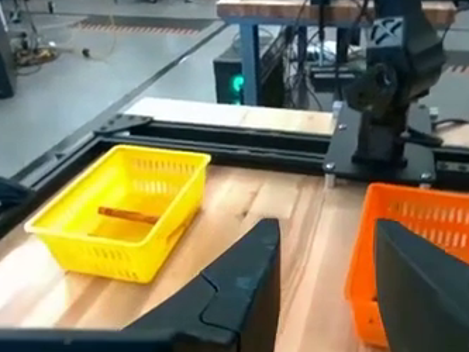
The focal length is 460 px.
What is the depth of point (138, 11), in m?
5.133
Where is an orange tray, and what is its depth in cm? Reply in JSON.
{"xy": [454, 220], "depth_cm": 42.0}
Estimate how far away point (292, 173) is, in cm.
56.0
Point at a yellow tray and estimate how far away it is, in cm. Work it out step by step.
Location: (110, 224)
Edge pixels: (71, 269), (188, 153)
Apparent size = √((188 - 71)² + (269 - 153)²) = 165 px
True size ≈ 15.9 cm
Distance from the camera = focal length × true size / apparent size = 460 × 15.9 / 165 = 44.3 cm
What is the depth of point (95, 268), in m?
0.398
